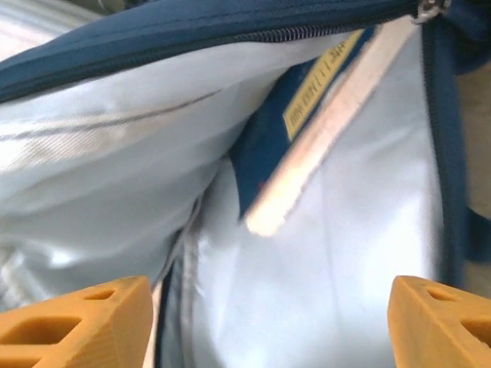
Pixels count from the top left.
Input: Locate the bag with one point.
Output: (305, 100)
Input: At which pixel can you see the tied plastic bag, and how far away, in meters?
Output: No tied plastic bag visible.
